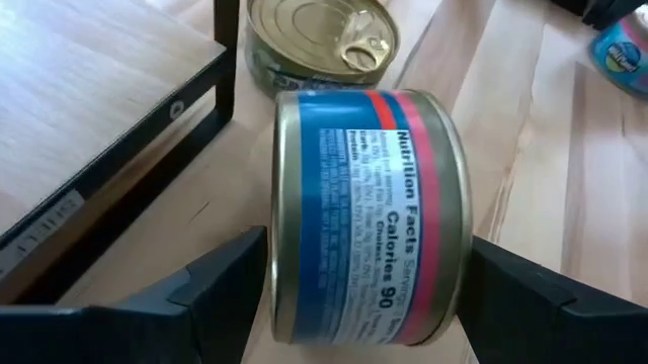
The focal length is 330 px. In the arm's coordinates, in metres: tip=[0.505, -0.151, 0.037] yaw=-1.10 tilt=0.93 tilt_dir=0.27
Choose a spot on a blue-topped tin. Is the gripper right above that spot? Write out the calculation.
Blue-topped tin: pixel (623, 46)
Where the gripper would land: (356, 241)
Error right in the image: about 0.257 m
Error up in the image: about 0.209 m
Image right, in the arm's axes = (cos(yaw), sin(yaw)) = (cos(-1.10), sin(-1.10)) = (0.454, -0.891)
Image up, in the arm's axes = (-sin(yaw), cos(yaw)) = (0.891, 0.454)
Move = error right * image right + error up * image up = 0.257 * (0.454, -0.891) + 0.209 * (0.891, 0.454) = (0.303, -0.134) m
Target = tip + move = (0.505, -0.151) + (0.303, -0.134) = (0.808, -0.285) m
Length of the move = sqrt(0.303^2 + (-0.134)^2) = 0.331 m
Lined up (within 0.02 m)? 0.331 >= 0.02, so no
